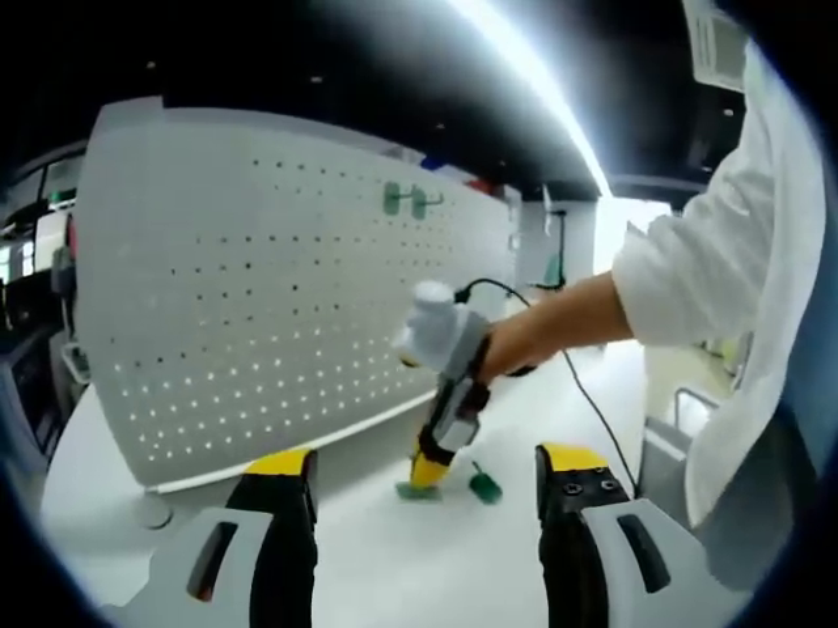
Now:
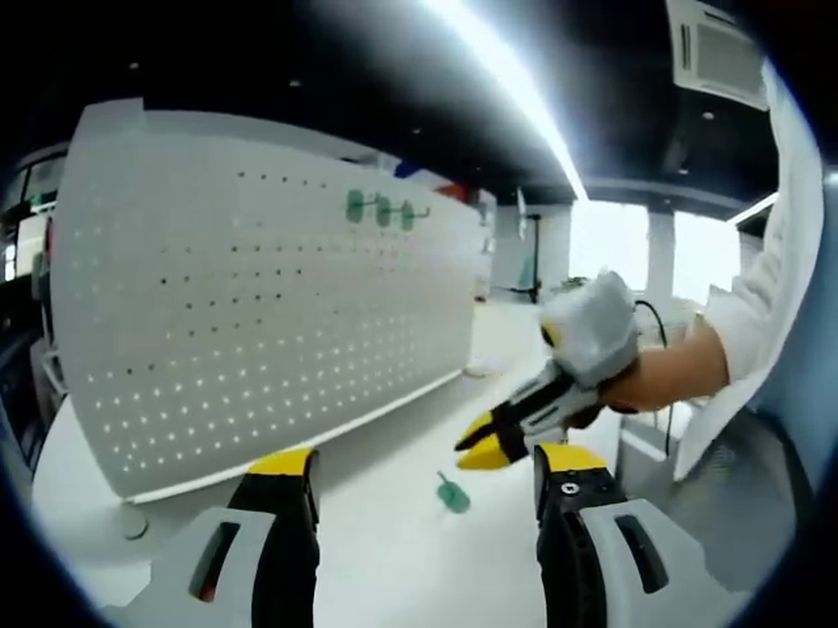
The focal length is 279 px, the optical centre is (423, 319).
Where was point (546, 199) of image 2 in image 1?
[571, 195]
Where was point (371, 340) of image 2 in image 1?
[394, 333]
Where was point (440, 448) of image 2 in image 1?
hidden
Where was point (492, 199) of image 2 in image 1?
[517, 195]
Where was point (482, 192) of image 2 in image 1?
[507, 188]
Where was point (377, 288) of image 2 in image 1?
[401, 280]
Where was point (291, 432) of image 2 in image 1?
[310, 425]
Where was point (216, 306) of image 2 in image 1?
[236, 297]
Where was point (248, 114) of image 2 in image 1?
[268, 111]
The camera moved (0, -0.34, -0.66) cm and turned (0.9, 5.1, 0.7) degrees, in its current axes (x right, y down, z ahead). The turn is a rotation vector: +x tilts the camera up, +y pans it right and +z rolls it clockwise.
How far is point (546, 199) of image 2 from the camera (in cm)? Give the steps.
In image 1: (571, 195)
Lens distortion: too large to triangulate
Depth ≈ 450.5 cm
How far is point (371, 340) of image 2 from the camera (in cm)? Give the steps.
In image 1: (394, 333)
Lens distortion: small
Corrected for the turn = (394, 333) rotated by (-0.9, -5.1, -0.7) degrees = (369, 338)
Disparity in x = 369 − 371 = -2 px, too small to triangulate
Depth ≈ 39.3 cm
